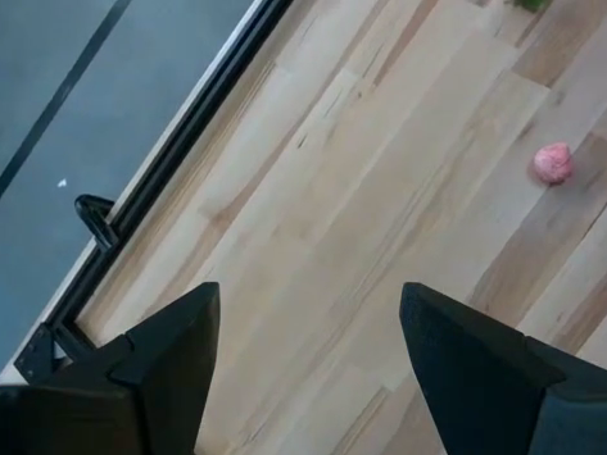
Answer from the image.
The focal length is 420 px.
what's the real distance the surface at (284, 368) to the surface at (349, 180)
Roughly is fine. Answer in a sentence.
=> Between the surface at (284, 368) and the surface at (349, 180), the distance is 8 in.
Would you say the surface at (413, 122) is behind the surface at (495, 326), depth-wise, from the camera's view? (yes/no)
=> yes
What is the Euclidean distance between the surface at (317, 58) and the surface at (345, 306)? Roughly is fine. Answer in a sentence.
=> A string stretched from the surface at (317, 58) to the surface at (345, 306) would measure 10 in.
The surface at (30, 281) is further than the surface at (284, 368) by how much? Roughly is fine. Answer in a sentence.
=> The surface at (30, 281) is farther from the camera than the surface at (284, 368) by 46 in.
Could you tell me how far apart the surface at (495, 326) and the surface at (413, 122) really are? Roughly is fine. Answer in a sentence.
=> The vector from the surface at (495, 326) to the surface at (413, 122) has a length of 14 in.
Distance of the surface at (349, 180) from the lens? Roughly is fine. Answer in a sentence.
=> In camera coordinates, the surface at (349, 180) has a depth of 16 in.
